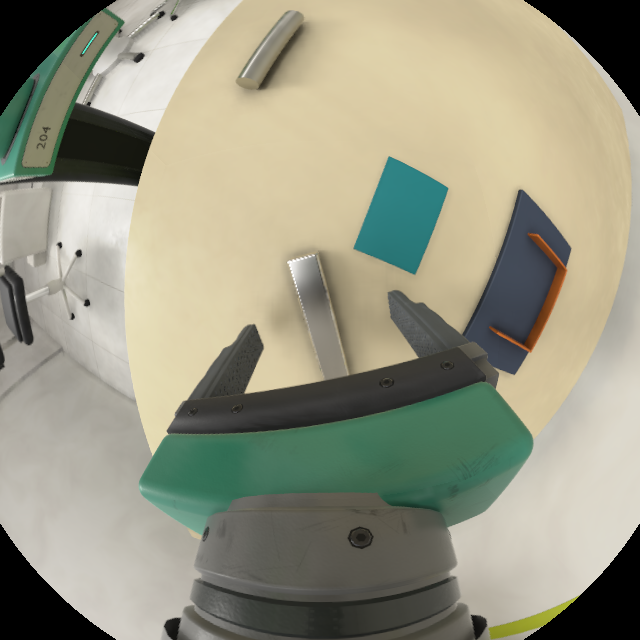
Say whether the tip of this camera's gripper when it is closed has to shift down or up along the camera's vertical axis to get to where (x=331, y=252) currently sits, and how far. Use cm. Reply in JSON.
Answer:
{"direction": "up", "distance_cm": 6.1}

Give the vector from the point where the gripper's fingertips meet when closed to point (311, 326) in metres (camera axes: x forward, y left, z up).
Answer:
(0.025, 0.010, -0.005)

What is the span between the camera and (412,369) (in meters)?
0.068

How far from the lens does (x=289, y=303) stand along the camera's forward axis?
215 mm

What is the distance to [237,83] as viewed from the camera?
0.394 ft

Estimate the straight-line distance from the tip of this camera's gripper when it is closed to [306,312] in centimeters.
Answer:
2.6

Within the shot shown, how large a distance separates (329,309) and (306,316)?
2.2 centimetres

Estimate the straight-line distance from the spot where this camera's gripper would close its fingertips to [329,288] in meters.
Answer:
0.039

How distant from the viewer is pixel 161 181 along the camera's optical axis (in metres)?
0.165

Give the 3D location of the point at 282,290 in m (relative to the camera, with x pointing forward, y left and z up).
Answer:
(0.210, 0.035, 0.028)

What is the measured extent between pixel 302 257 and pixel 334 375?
0.122 m

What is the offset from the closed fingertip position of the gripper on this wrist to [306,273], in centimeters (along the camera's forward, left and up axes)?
(0.6, 1.4, 4.1)

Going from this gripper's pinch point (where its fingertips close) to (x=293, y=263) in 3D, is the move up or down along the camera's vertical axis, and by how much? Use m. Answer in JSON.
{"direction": "up", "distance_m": 0.049}

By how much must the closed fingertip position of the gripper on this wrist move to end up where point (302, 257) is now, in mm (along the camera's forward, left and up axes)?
(2, 17, 54)

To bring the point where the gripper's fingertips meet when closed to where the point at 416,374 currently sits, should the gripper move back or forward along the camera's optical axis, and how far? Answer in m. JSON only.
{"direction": "back", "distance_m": 0.120}

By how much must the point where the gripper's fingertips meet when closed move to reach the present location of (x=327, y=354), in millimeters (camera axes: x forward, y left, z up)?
(36, -5, -33)

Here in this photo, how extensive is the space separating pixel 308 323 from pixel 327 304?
25 millimetres

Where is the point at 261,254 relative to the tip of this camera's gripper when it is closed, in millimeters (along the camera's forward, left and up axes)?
(12, 56, 60)

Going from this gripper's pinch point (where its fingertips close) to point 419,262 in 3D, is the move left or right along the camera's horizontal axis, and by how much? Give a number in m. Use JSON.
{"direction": "right", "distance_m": 0.091}

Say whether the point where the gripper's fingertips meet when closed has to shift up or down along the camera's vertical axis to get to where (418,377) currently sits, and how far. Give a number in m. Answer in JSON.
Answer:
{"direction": "down", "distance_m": 0.017}
